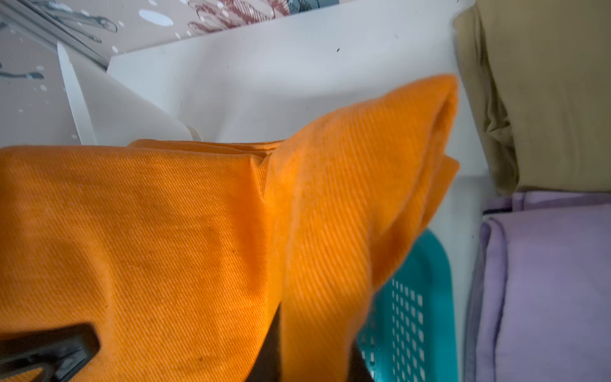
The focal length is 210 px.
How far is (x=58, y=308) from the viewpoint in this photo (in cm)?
9.5

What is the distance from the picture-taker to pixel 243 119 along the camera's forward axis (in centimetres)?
35.4

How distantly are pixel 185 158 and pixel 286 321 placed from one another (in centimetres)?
11.0

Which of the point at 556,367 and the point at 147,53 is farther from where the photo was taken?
the point at 147,53

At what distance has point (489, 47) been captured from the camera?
23.4 centimetres

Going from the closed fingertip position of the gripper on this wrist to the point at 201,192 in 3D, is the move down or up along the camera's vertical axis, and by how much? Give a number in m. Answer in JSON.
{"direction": "up", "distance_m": 0.049}

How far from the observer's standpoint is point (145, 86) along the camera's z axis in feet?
1.51

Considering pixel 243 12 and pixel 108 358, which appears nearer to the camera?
pixel 108 358

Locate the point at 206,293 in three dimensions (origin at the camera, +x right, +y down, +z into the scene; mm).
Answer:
(-56, 55, 121)

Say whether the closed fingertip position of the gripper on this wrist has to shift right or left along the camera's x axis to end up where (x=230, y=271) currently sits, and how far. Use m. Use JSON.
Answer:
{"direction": "left", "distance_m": 0.044}

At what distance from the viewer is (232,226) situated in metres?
0.13

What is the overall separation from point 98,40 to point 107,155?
0.62m

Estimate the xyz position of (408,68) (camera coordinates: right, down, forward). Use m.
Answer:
(0.139, -0.151, 0.285)

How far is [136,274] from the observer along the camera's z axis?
0.360 ft

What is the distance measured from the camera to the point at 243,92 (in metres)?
0.37

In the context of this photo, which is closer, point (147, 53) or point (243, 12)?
point (243, 12)

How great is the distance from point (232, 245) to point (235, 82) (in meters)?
0.34

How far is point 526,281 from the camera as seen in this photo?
0.554 ft

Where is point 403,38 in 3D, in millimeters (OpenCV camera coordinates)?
(138, -196, 297)

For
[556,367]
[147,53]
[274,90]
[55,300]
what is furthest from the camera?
[147,53]

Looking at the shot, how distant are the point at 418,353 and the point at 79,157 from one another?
0.24 m

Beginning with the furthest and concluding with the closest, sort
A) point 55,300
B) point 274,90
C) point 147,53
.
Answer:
point 147,53 > point 274,90 > point 55,300

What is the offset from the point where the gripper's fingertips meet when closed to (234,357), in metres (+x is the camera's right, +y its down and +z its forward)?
(-0.039, 0.035, 0.022)

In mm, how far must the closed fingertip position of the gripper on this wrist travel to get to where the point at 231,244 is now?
59

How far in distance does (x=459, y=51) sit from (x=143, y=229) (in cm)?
36.5

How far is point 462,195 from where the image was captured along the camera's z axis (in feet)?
0.77

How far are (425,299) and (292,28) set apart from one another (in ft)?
1.33
